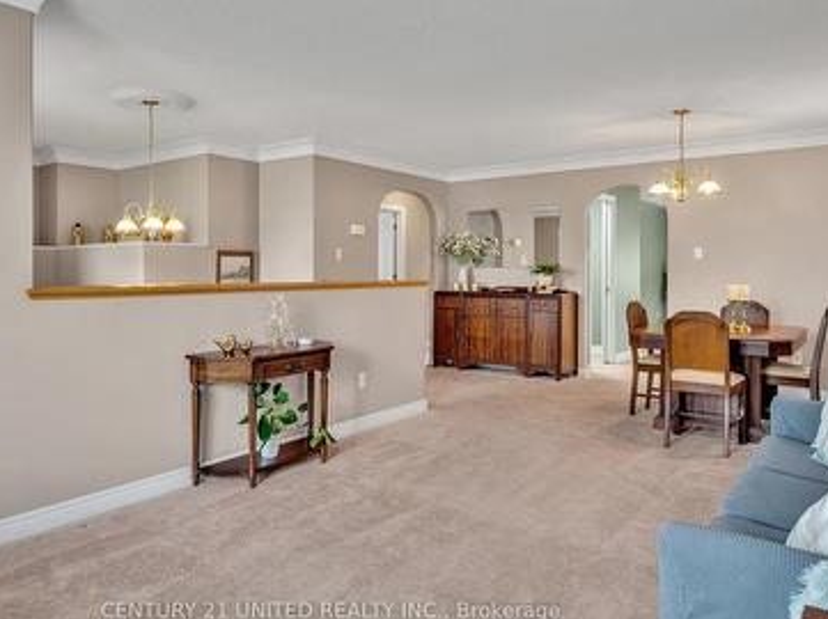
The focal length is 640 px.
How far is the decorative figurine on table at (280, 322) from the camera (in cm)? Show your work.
Endpoints: (276, 294), (282, 346)
Physical size ≈ 33.5 cm
Apparent size = √((282 − 276)² + (346 − 294)²) = 52 px
Depth = focal length × physical size / apparent size = 640 × 33.5 / 52 = 412.3 cm
